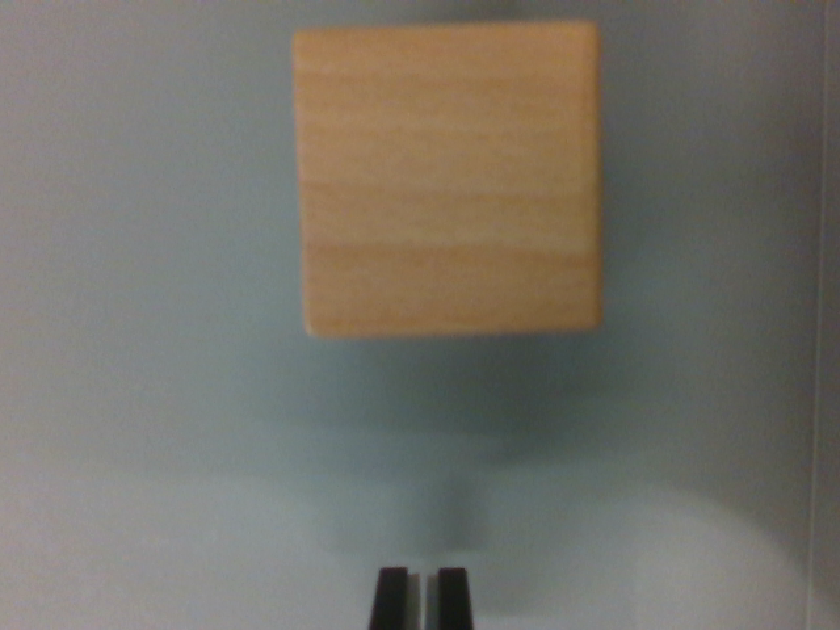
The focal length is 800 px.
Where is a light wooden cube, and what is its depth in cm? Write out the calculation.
Location: (448, 176)
Edges: (299, 184), (599, 175)
Size in pixels = sqrt((599 - 299)^2 + (184 - 175)^2) = 300 px
Actual size ≈ 4.3 cm
Depth = focal length * actual size / size in pixels = 800 * 4.3 / 300 = 11.5 cm
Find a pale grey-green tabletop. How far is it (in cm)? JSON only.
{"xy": [145, 394], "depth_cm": 15.9}
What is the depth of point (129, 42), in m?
0.154
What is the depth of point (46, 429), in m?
0.160
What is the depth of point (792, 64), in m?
0.156
